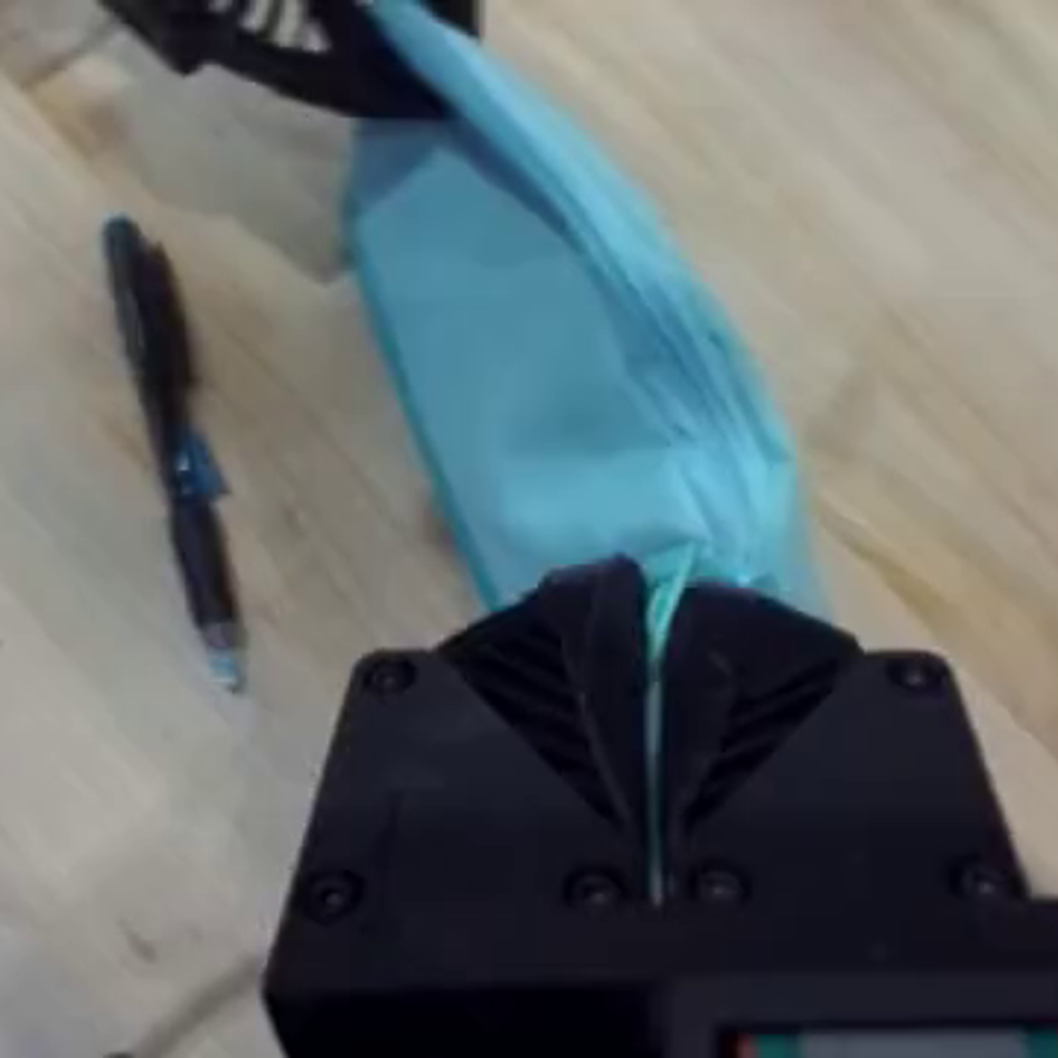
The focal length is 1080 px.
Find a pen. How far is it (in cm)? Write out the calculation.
Location: (151, 321)
Edge pixels: (126, 219), (240, 684)
Apparent span = √((240 − 126)² + (684 − 219)²) = 479 px
Physical span ≈ 14.1 cm
Depth = focal length × physical span / apparent span = 1080 × 14.1 / 479 = 31.8 cm
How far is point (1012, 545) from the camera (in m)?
0.32
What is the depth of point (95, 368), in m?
0.31
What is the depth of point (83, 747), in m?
0.28
